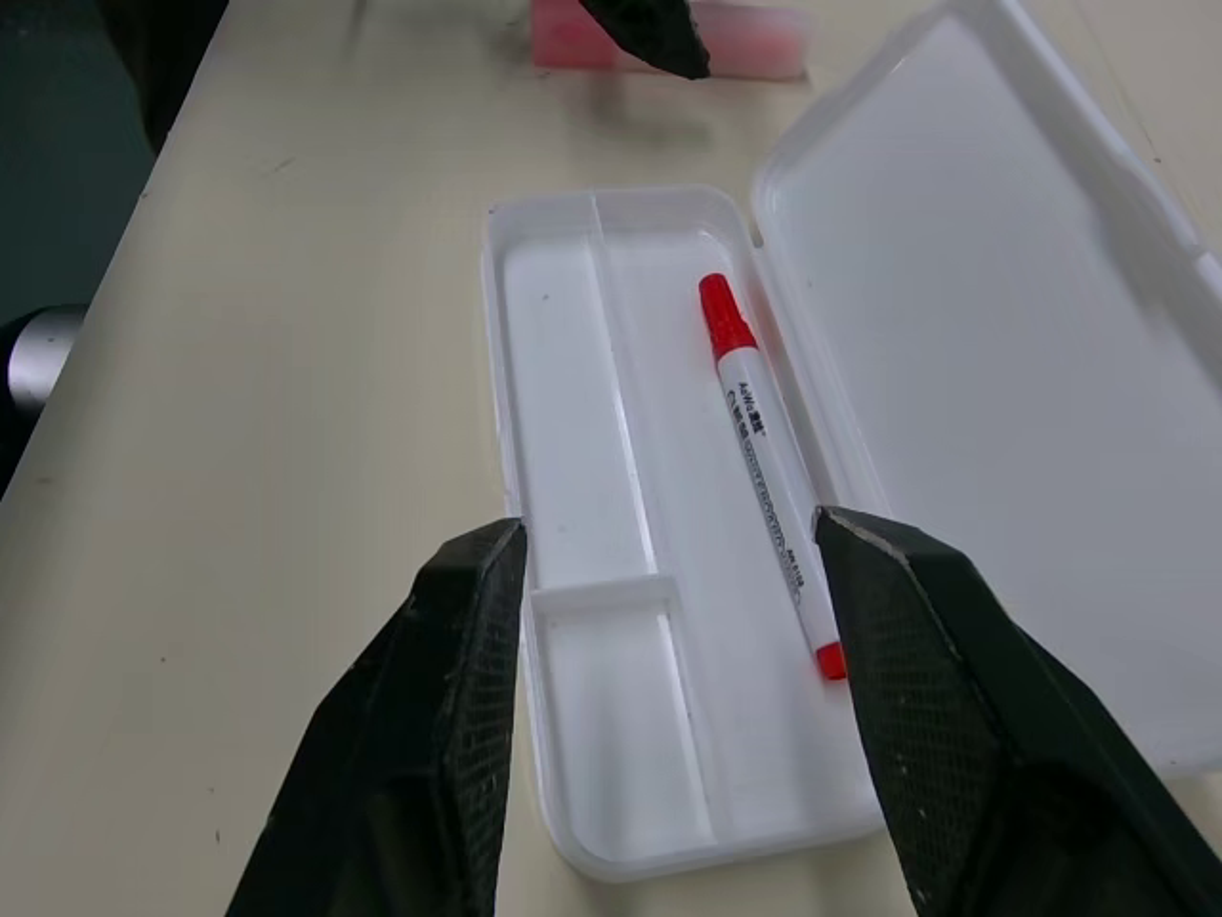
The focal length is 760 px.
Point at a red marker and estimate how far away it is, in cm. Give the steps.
Pixel: (760, 425)
Edge pixels: (752, 485), (803, 467)
Size in the image = √((803 - 752)² + (485 - 467)²) = 54 px
True size ≈ 1.5 cm
Depth = focal length × true size / size in the image = 760 × 1.5 / 54 = 21.1 cm
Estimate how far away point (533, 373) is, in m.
0.227
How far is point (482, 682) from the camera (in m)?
0.073
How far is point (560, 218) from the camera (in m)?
0.254
